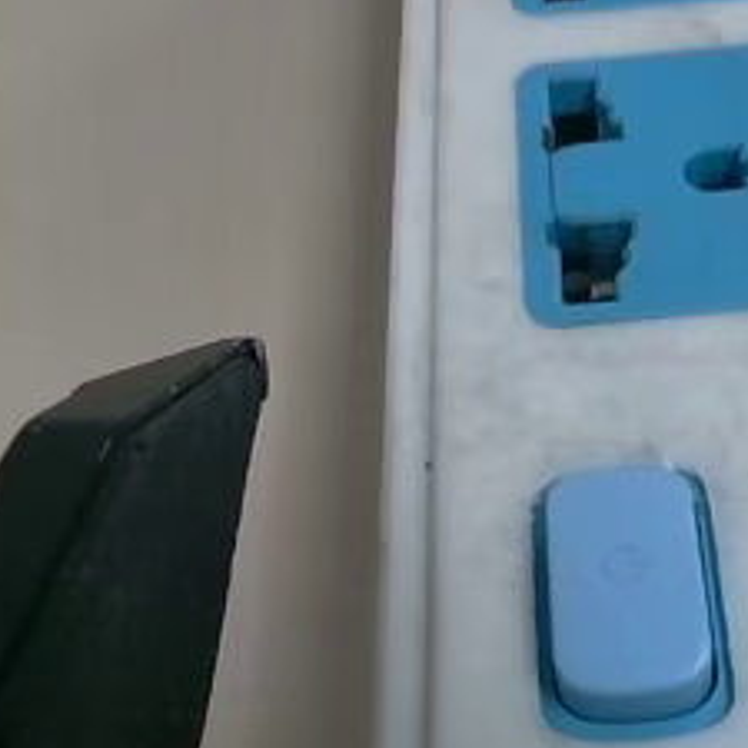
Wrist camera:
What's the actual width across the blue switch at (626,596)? 1.3cm
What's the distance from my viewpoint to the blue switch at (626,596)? 8.8cm
